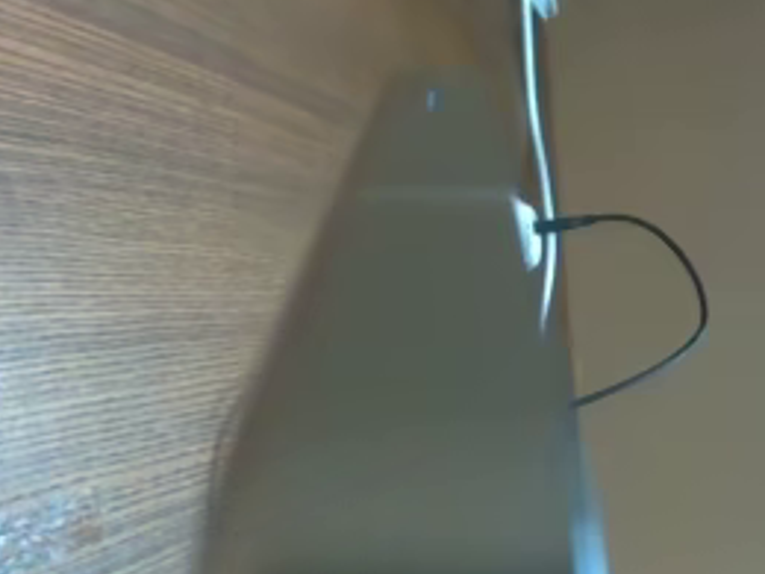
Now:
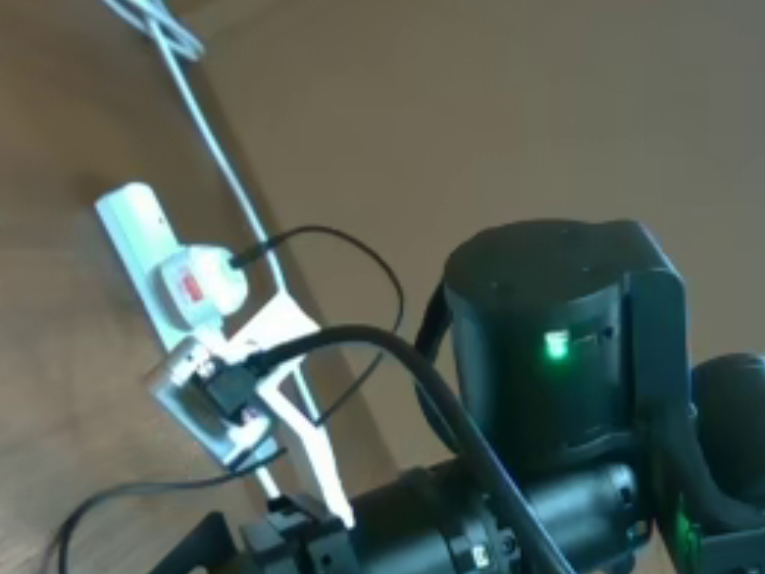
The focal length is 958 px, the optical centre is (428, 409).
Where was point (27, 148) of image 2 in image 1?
[389, 40]
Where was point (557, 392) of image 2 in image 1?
moved
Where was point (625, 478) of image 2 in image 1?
moved
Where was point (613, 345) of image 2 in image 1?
moved
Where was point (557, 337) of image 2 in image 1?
moved
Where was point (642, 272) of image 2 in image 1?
moved
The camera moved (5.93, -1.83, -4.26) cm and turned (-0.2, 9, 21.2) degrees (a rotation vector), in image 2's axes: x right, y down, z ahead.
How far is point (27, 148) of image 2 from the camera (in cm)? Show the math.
In image 1: (389, 40)
Lens distortion: small
With the camera's turn undone = (389, 40) rotated by (0.2, -9, -21.2) degrees = (102, 93)
Parallax in x = 102 - 27 = 75 px
Pixels from centre = 102 - 428 = -326 px
Depth = (focal length * move right - pixels from centre * move ahead) / parallax = (958 * 5.93 - (-326) * (-4.26)) / 75 = (5680.94 - 1388.76) / 75 = 4292.18 / 75 = 57.2 cm
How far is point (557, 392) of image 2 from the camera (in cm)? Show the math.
In image 1: it moved, so can't triangulate
Depth by eye ≈ 28.8 cm
